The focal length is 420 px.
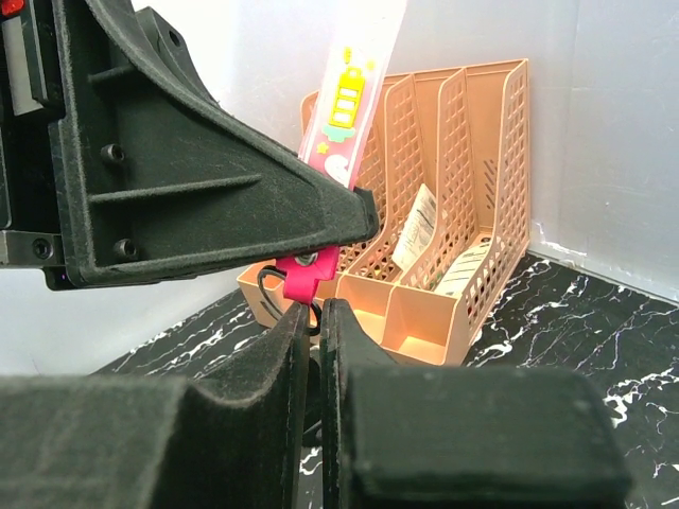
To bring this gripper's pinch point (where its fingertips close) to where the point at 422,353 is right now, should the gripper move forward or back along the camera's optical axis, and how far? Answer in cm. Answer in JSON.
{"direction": "forward", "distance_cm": 37.3}

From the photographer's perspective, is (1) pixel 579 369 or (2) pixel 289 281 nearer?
(2) pixel 289 281

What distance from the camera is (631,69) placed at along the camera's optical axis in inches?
17.50

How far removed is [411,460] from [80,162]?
122 millimetres

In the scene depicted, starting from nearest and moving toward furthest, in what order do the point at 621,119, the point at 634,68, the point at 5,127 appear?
the point at 5,127 < the point at 634,68 < the point at 621,119

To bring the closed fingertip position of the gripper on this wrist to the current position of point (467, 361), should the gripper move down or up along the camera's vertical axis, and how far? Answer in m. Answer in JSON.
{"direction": "down", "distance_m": 0.106}

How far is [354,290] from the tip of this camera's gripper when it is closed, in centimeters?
41.0

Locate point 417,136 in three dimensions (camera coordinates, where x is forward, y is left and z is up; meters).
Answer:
(0.646, -0.120, 0.189)

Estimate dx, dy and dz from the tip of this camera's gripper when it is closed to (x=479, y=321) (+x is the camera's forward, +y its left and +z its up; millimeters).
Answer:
(381, -185, -64)

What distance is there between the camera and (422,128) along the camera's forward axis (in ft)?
2.107

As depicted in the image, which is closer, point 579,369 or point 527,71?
point 579,369

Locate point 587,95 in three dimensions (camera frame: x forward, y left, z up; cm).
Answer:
(49.4, -29.6, 19.5)

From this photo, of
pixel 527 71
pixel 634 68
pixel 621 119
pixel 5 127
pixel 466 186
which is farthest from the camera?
pixel 466 186

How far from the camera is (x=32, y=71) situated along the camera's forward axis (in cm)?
11.4

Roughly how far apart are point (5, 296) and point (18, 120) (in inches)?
25.17

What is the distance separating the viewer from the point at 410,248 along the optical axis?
612mm

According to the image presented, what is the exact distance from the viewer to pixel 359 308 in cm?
57.9

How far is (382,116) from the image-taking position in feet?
2.211

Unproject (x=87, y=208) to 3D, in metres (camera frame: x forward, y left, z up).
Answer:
(0.115, 0.071, 0.014)

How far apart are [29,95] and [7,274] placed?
0.630 meters

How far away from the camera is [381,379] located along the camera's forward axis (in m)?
0.036

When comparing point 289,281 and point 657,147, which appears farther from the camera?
point 657,147

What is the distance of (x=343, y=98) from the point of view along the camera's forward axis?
0.125 meters

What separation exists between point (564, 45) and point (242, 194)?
0.525 meters

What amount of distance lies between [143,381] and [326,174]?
101 millimetres

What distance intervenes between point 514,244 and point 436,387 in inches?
24.03

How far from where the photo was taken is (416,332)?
539 millimetres
